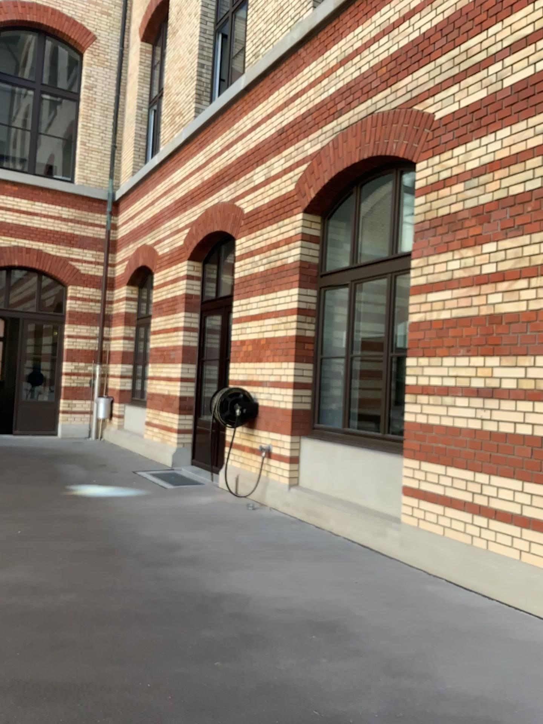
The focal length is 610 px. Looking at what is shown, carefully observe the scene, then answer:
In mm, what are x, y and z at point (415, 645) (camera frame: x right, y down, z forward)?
(747, 1488, 3178)

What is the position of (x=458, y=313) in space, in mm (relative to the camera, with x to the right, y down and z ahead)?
(1337, -331, 4387)

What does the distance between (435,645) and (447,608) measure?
55cm

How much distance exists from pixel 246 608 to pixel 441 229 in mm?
3008

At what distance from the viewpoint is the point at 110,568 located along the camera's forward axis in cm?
423

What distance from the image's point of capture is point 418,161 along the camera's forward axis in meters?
4.87

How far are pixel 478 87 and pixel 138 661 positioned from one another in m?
4.26

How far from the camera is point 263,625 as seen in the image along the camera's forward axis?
3.39m

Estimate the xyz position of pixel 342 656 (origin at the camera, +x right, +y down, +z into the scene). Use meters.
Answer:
(0.35, 1.48, 3.04)

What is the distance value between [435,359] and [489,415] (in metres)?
0.65

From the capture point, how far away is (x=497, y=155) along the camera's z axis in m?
4.15

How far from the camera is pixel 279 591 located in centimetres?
393

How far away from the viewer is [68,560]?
436 cm

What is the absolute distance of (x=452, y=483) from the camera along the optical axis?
432 cm

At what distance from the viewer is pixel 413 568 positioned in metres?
4.48

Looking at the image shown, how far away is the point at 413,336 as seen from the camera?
480cm
